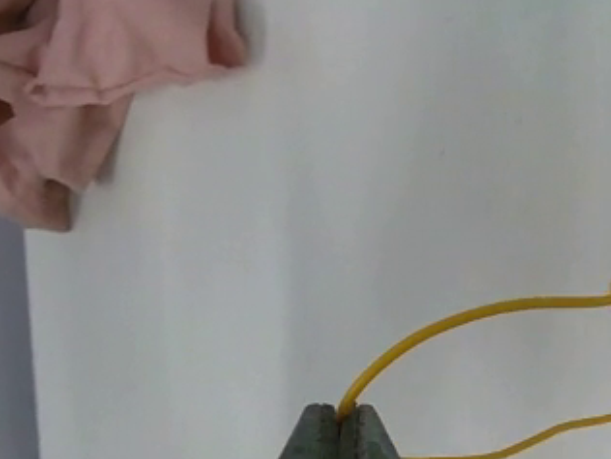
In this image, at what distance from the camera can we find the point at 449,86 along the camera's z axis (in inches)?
14.96

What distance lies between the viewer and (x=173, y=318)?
554 mm

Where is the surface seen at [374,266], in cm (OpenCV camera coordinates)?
(3.5, 1.9, 42.0)

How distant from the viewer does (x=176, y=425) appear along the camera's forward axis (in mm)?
560

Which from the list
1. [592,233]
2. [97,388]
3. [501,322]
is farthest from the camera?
[97,388]

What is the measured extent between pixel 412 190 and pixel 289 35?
0.385 ft

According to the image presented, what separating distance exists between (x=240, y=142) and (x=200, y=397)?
16.7 cm

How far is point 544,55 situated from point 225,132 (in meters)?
0.213

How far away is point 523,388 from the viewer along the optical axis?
14.03 inches

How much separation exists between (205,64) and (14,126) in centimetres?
23.1

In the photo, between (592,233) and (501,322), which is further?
(501,322)

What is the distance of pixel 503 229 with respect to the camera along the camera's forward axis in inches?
14.24

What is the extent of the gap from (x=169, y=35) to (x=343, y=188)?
12.8 centimetres

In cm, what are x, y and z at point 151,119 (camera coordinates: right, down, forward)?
(-9.8, -7.0, 55.7)

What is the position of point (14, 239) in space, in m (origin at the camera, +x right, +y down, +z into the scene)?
(-0.253, 0.010, 0.748)

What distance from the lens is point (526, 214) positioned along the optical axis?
35.3 centimetres

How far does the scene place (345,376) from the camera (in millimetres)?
438

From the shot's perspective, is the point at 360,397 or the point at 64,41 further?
the point at 64,41

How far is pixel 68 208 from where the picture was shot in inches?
25.20

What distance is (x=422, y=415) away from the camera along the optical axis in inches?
15.73

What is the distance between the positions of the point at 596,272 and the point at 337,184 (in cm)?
15.1

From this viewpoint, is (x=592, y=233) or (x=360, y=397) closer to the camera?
(x=592, y=233)

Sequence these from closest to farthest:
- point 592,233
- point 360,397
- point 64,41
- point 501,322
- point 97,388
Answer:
1. point 592,233
2. point 501,322
3. point 360,397
4. point 64,41
5. point 97,388
